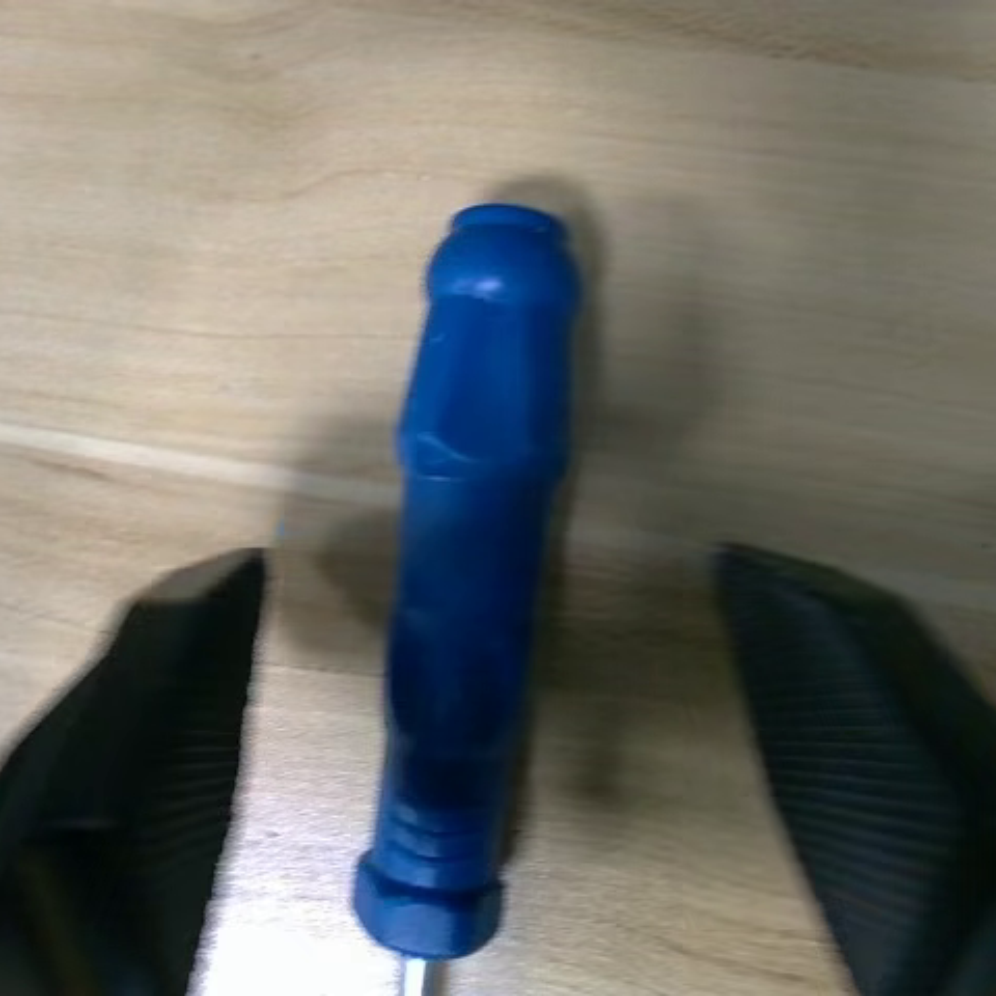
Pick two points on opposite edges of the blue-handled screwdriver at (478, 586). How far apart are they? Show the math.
Actual size ≈ 1.7 cm
Opposite edges: (399, 578), (541, 594)
Size in pixels = √((541 − 399)² + (594 − 578)²) = 143 px
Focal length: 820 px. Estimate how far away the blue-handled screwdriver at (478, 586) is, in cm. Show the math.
Distance from the camera = focal length × actual size / size in pixels = 820 × 1.7 / 143 = 9.7 cm
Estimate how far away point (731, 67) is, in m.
0.107
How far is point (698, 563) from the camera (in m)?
0.103
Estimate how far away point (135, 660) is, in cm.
7.5
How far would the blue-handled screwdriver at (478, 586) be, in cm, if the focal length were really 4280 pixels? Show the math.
Distance from the camera = focal length × actual size / size in pixels = 4280 × 1.7 / 143 = 50.9 cm
